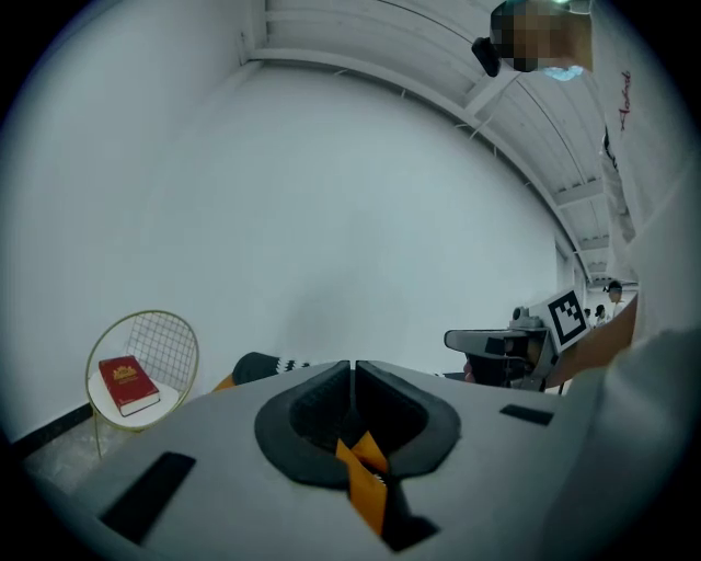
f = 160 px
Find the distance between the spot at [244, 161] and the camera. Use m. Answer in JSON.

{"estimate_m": 0.673}

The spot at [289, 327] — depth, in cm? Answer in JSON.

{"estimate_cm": 69.3}

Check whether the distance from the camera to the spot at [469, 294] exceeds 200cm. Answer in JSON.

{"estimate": false}

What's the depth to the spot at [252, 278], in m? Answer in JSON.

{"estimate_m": 0.663}

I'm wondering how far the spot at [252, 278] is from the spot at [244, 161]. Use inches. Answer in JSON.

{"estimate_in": 24.8}

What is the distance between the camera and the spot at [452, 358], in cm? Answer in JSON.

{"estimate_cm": 88.1}

